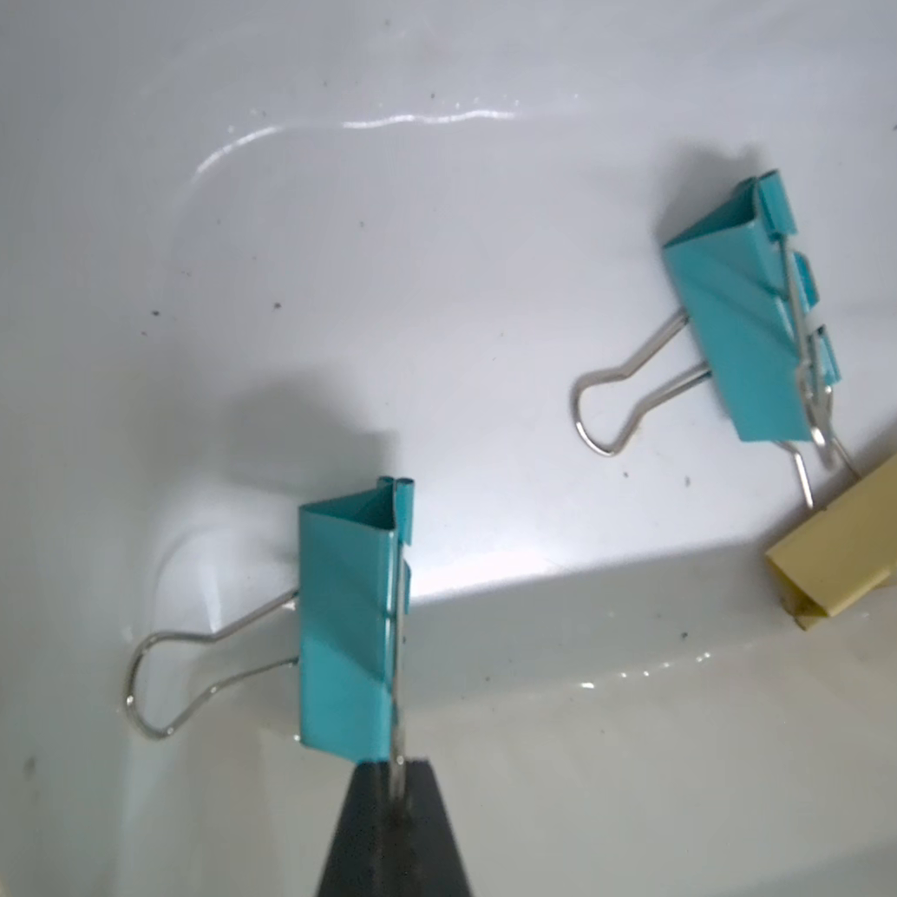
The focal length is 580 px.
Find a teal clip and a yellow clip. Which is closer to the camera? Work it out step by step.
Teal clip: pixel (344, 621), depth ≈ 12.0 cm
Yellow clip: pixel (880, 533), depth ≈ 14.8 cm
Compare the depths: 12.0 < 14.8
Closer to the camera: teal clip
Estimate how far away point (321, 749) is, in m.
0.127
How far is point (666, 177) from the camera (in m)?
0.117
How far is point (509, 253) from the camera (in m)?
0.114
